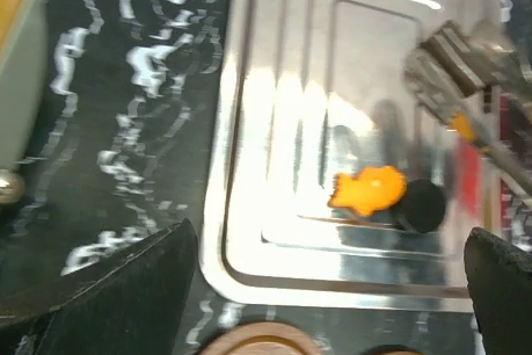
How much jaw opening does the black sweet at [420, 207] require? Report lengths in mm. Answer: 41 millimetres
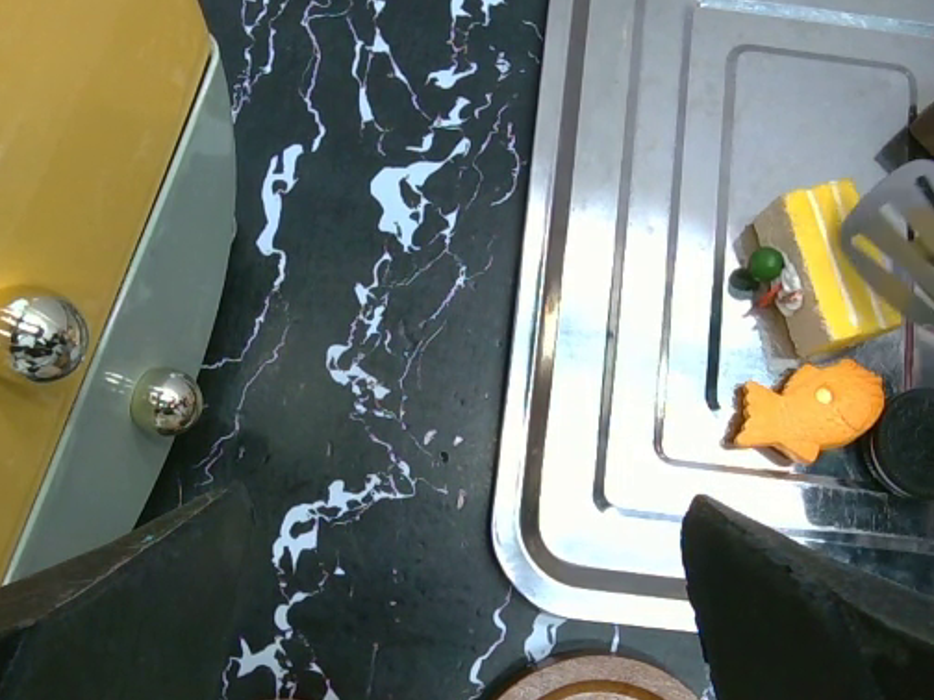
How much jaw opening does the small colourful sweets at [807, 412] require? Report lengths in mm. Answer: 36 millimetres
